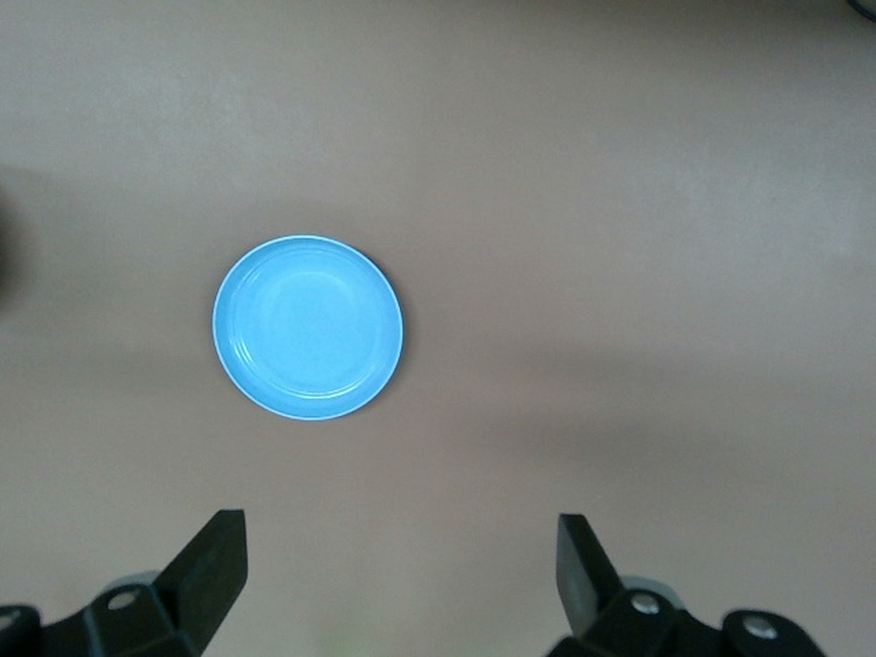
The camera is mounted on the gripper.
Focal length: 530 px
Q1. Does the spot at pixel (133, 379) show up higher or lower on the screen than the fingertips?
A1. higher

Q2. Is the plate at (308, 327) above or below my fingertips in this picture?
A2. above

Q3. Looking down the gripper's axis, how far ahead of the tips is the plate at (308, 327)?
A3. 40.7 cm

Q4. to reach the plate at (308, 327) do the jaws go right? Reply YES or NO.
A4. NO

